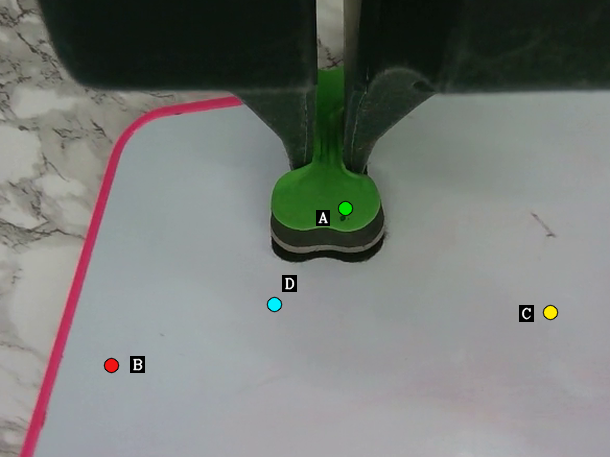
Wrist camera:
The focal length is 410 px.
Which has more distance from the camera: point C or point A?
Point C lies farther out.
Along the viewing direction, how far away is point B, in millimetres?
273 millimeters or so.
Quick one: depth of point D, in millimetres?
Roughly 247 millimeters.
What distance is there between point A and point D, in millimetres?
About 136 millimeters, straight-line.
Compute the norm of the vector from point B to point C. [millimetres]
Best guess: 274 millimeters.
